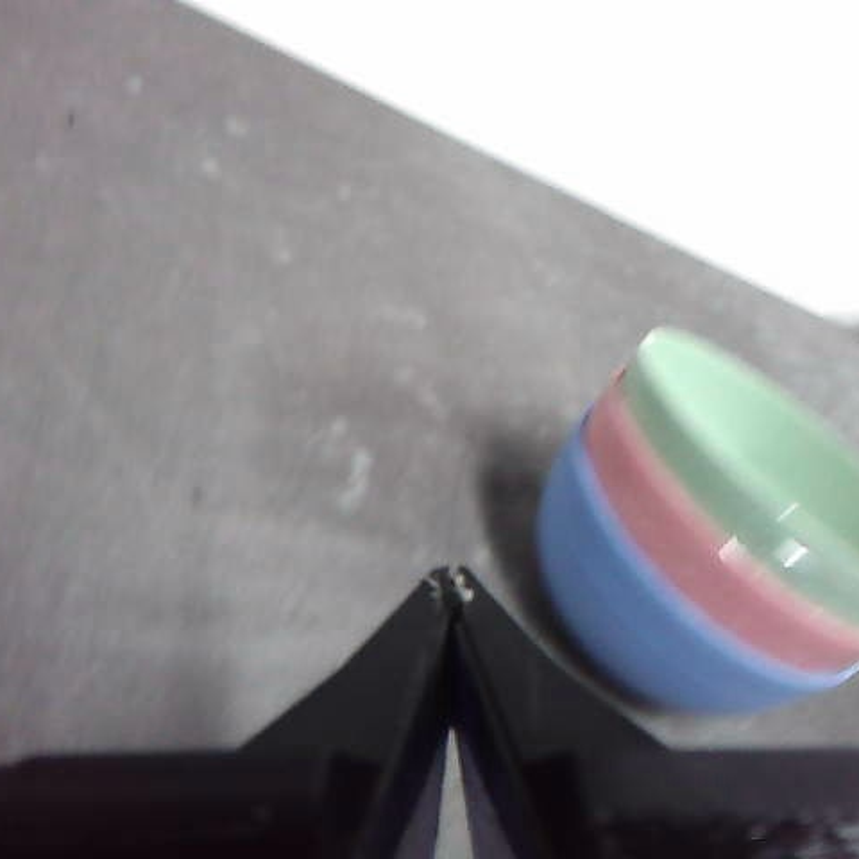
With respect to the red bowl at pixel 700,559, the fingertips show up on the left side of the frame.
The displacement taking the red bowl at pixel 700,559 to the blue bowl at pixel 641,630, expressed in the camera's left/right, up/down and forward/back, is 1.5 centimetres to the left, 3.0 centimetres down and 2.2 centimetres forward.
